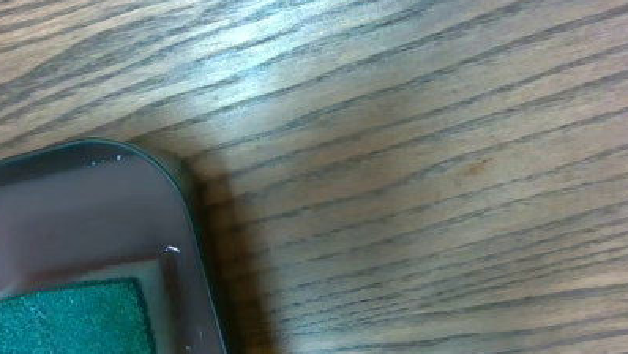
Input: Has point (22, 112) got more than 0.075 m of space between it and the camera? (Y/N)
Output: Y.
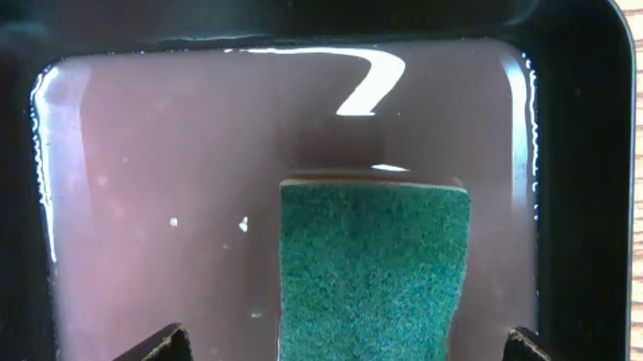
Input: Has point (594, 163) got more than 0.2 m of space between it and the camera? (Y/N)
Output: N.
